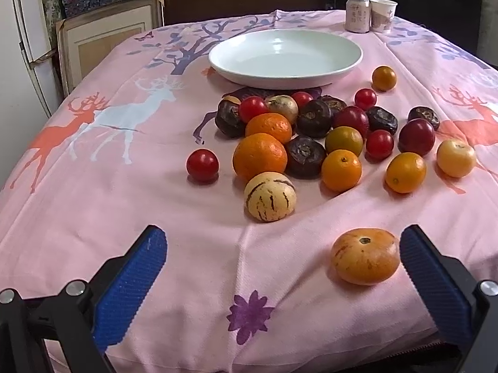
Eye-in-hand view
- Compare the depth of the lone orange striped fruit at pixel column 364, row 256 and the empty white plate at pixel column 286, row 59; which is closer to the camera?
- The lone orange striped fruit
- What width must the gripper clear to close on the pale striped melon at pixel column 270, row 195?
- 0.040m
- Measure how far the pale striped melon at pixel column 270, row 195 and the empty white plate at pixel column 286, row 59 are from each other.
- 0.342m
